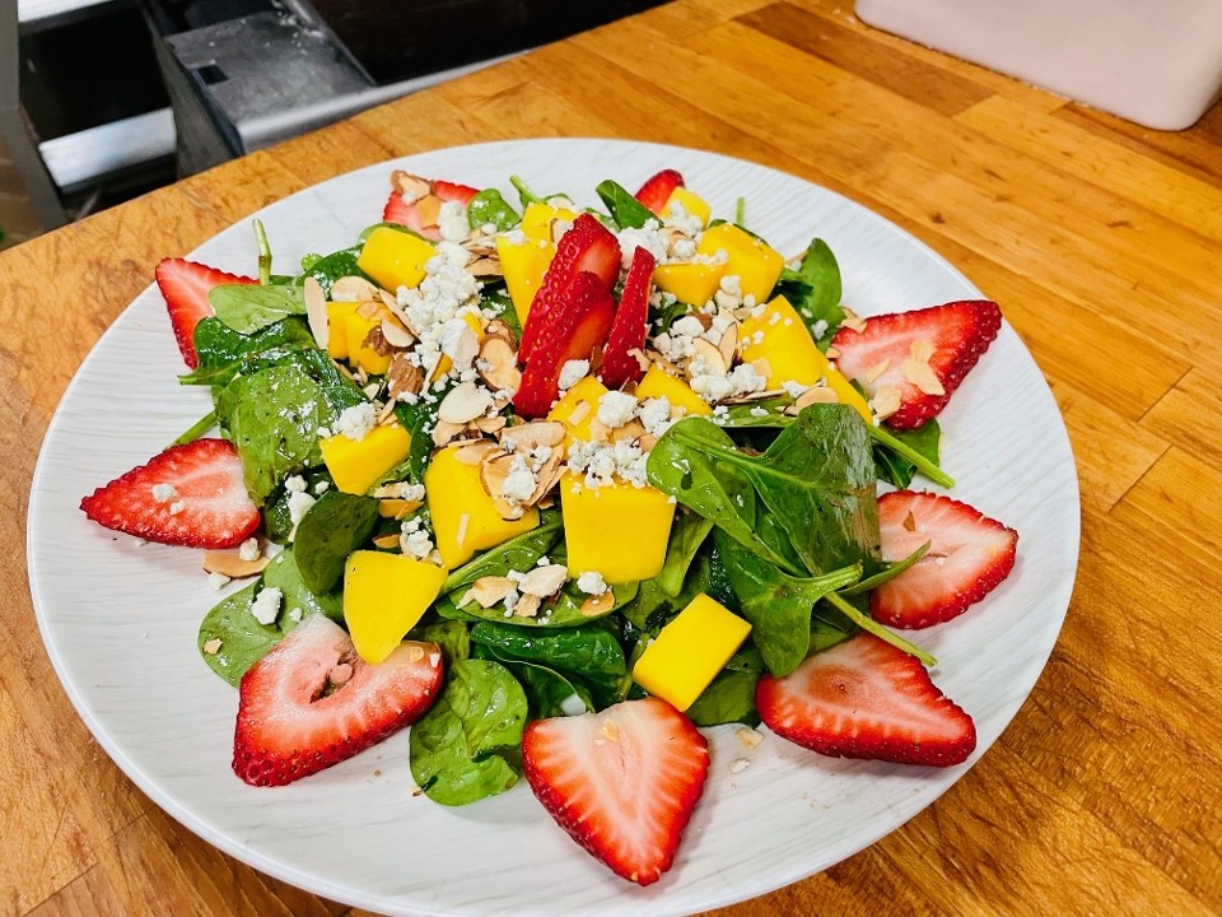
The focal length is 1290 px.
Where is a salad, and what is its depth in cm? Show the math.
Location: (565, 501)
Opposite edges: (101, 488), (1011, 545)
Apparent span = √((1011 − 101)² + (545 − 488)²) = 912 px
Real span ≈ 20.7 cm
Distance from the camera = focal length × real span / apparent span = 1290 × 20.7 / 912 = 29.3 cm
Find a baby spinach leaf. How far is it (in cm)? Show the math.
Location: (470, 735)
Opposite edges: (442, 804), (499, 665)
Apparent span = √((499 − 442)² + (804 − 665)²) = 150 px
Real span ≈ 3.1 cm
Distance from the camera = focal length × real span / apparent span = 1290 × 3.1 / 150 = 26.7 cm
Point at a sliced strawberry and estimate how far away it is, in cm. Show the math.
Location: (867, 706)
Opposite edges: (758, 685), (974, 729)
Apparent span = √((974 − 758)² + (729 − 685)²) = 220 px
Real span ≈ 4.6 cm
Distance from the camera = focal length × real span / apparent span = 1290 × 4.6 / 220 = 27.0 cm
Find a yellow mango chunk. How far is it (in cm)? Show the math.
Location: (793, 354)
Opposite edges: (747, 319), (873, 419)
Apparent span = √((873 − 747)² + (419 − 319)²) = 161 px
Real span ≈ 4.0 cm
Distance from the camera = focal length × real span / apparent span = 1290 × 4.0 / 161 = 32.0 cm
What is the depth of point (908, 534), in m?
0.306
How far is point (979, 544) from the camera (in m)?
0.295
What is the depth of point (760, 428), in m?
0.310
